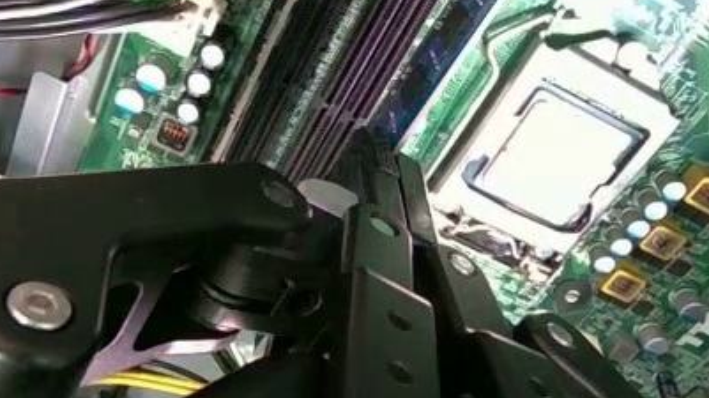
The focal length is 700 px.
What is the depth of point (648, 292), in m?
0.22
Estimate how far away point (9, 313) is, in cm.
7.0
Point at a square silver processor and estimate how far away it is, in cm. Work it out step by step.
Position in the image: (564, 133)
Endpoints: (483, 224), (618, 70)
Span in the image = sqrt((618 - 483)^2 + (224 - 70)^2) = 205 px
Physical span: about 5.6 cm
Distance from the camera = focal length * physical span / span in the image = 700 * 5.6 / 205 = 19.1 cm
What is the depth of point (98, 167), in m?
0.21
